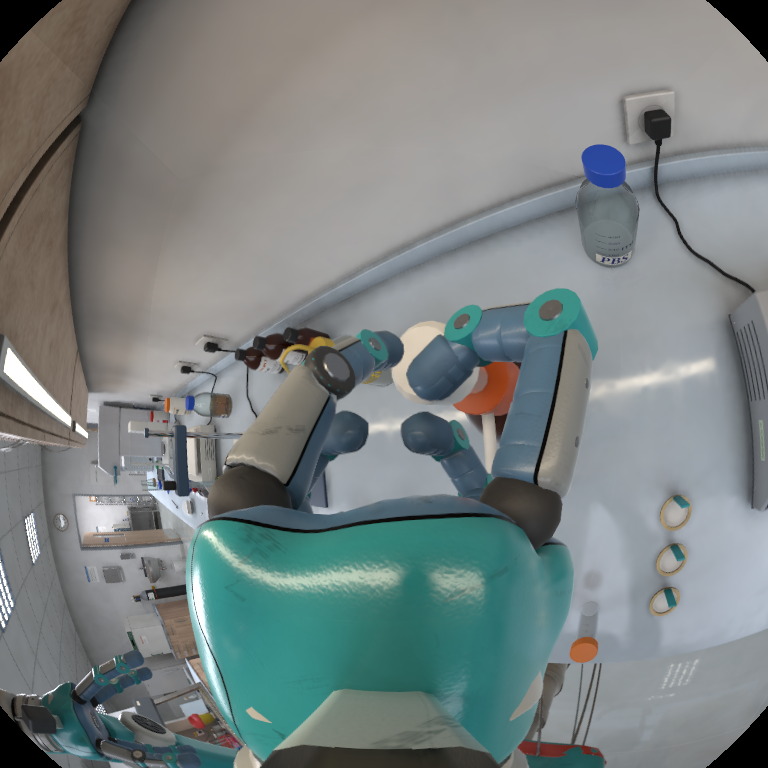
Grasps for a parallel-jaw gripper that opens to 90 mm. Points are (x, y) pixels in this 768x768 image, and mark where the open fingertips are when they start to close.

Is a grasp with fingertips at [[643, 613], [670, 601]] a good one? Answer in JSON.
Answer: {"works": false, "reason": "slips"}

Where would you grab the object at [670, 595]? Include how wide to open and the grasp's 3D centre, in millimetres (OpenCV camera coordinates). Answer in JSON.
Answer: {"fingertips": [[665, 582], [666, 607]], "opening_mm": 44, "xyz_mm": [376, 282, 201]}

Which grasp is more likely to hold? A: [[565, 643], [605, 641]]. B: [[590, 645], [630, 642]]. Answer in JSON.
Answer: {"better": "A", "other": "finger_hits_object"}

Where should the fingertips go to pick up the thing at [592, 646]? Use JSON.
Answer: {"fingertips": [[565, 639], [606, 637]]}

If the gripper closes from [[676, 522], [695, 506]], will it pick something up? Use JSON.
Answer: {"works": false, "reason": "slips"}

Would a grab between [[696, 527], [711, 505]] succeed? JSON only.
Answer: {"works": false, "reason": "misses"}

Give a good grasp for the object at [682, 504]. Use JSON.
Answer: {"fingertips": [[679, 514], [694, 491]]}

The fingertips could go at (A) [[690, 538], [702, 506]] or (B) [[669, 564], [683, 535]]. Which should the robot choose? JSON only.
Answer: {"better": "B", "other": "misses"}

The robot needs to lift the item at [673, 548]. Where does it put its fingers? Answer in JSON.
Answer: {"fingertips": [[654, 587], [689, 538]]}

